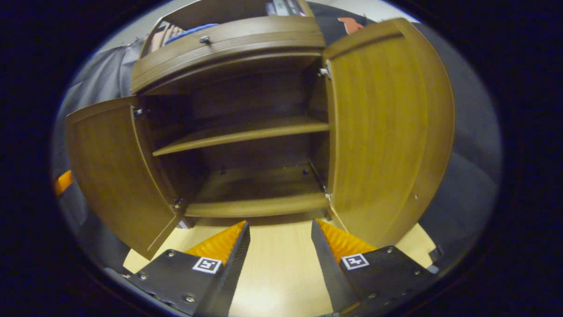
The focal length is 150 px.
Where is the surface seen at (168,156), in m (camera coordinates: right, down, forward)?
(-0.380, -0.009, 0.402)

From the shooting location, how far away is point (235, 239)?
0.102 metres

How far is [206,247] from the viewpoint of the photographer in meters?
0.083

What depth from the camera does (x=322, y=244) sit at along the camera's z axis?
3.84 inches

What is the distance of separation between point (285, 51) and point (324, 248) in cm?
36.9

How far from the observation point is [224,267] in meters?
0.063

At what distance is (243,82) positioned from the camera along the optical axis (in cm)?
48.6

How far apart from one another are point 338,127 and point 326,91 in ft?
0.359

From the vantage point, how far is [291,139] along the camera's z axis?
24.79 inches

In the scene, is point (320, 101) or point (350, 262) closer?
point (350, 262)

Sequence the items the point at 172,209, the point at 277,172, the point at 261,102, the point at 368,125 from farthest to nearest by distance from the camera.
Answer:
the point at 277,172
the point at 261,102
the point at 172,209
the point at 368,125

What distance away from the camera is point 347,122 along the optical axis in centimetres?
27.2

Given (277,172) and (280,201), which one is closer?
(280,201)

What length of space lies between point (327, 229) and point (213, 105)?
59.5cm

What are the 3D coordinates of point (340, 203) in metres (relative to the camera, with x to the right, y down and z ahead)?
(0.156, 0.135, 0.361)

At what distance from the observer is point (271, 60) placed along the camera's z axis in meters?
0.297

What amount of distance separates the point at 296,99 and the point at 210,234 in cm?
64.9

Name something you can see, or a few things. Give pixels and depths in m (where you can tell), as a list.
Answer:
- brown wooden double-door shoe cabinet (239, 143)
- pale wooden floor (277, 275): 0.291 m
